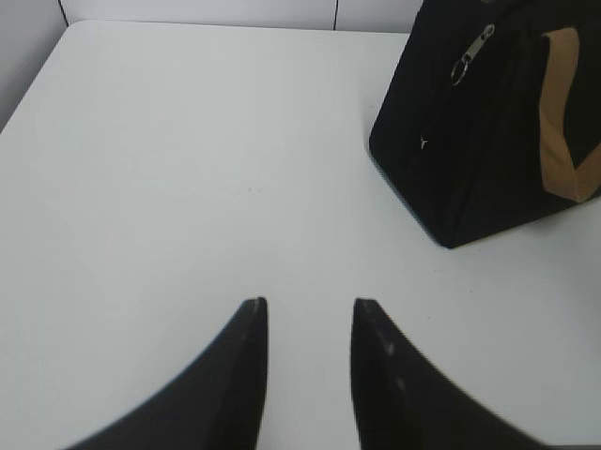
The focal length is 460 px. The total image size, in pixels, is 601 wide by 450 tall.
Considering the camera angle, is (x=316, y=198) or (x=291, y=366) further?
(x=316, y=198)

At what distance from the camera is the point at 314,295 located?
1.226ft

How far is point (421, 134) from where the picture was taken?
40.8cm

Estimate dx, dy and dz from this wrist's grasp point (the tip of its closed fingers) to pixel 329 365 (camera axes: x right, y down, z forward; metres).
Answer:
(0.017, 0.079, 0.215)

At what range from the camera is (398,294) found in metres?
0.38

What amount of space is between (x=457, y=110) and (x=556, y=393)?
219 millimetres

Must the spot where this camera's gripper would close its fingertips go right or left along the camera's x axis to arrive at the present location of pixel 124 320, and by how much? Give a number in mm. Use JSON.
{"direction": "left", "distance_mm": 137}

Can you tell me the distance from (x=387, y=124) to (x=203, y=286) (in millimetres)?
235

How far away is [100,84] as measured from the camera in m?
0.56

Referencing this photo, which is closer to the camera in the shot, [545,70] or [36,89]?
[545,70]

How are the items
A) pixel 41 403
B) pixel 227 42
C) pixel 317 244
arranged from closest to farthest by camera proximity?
pixel 41 403
pixel 317 244
pixel 227 42

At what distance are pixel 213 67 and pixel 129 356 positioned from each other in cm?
40.0

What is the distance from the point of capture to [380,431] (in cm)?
8.5

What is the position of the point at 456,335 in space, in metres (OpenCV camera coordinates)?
(0.118, 0.095, 0.357)

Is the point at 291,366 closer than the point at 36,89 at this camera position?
Yes

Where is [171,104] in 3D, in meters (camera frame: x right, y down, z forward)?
(-0.155, -0.127, 0.543)

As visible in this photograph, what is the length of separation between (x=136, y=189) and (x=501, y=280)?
342 millimetres

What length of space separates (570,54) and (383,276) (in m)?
0.21

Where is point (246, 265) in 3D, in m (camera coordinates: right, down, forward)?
(-0.048, 0.046, 0.390)

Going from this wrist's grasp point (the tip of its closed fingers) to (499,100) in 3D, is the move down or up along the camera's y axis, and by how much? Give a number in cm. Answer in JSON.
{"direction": "up", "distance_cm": 11.1}

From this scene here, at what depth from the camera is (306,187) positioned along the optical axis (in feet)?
1.51

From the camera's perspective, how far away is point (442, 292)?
0.38 meters

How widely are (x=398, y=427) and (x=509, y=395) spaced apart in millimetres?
305

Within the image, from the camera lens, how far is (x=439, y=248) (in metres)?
0.42

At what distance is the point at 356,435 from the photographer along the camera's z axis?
0.30 metres

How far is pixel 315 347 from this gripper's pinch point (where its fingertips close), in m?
0.23

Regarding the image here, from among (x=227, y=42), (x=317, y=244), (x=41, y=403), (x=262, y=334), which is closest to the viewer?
(x=262, y=334)
